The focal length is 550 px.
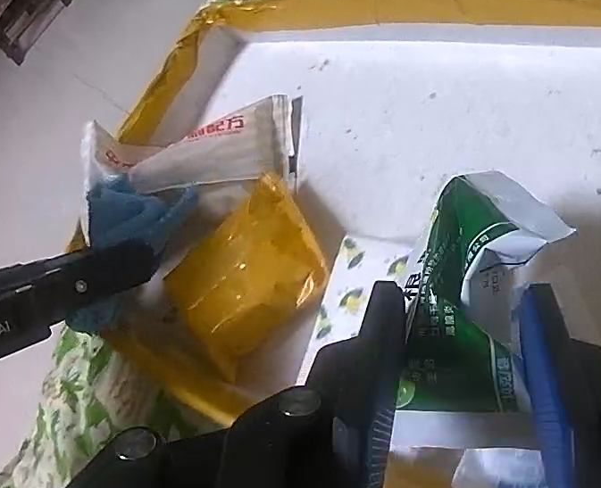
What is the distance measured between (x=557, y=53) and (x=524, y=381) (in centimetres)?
16.4

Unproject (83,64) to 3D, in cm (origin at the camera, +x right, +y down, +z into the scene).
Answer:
(-83.7, -60.7, 185.3)

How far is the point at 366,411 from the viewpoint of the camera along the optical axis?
83 millimetres

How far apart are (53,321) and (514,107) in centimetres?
20.9

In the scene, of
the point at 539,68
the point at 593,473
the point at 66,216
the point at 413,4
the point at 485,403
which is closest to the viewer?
the point at 593,473

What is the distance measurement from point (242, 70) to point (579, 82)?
8.06 inches

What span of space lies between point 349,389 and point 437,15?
199 mm

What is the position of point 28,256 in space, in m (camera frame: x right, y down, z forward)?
(-0.833, 0.068, 1.519)

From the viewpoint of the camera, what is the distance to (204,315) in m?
0.234

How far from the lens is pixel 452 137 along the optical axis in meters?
0.228

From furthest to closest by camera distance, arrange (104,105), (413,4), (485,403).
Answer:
1. (104,105)
2. (413,4)
3. (485,403)

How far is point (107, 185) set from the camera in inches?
10.49

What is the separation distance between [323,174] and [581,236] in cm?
12.6

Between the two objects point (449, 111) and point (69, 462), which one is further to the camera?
point (69, 462)

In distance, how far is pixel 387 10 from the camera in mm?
246

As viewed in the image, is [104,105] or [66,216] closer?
[66,216]

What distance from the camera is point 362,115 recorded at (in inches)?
10.34

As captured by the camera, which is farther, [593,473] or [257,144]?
[257,144]

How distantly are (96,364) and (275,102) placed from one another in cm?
18.3

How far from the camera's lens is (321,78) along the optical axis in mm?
287

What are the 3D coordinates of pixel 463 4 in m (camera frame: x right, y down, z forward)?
(0.068, -0.105, 0.216)

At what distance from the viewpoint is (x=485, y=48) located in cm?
23.1

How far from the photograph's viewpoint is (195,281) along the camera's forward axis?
0.241 m
